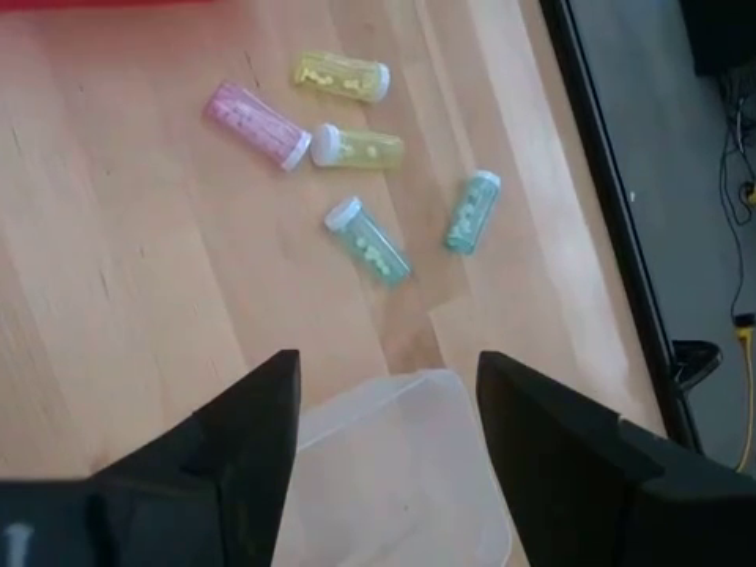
Q: Measure the width of the bottle seen at (366, 241) from the image. (in millimeters)
A: 25 millimeters
Q: Measure the width of the pink vial from the image. (in millimeters)
A: 25 millimeters
Q: Length of the bottle seen at (366, 241) (longest side)? (in millimeters)
A: 66 millimeters
Q: Straight-line distance, the white cap seen at (344, 211) to the pink vial seen at (235, 109)? (in millimeters)
A: 89 millimeters
Q: Measure the pink vial for me, longest side. (in millimeters)
A: 62 millimeters
Q: For this image, determine the depth of the white cap seen at (344, 211). (in millimeters)
A: 320 millimeters
Q: depth of the pink vial
(in millimeters)
A: 297 millimeters
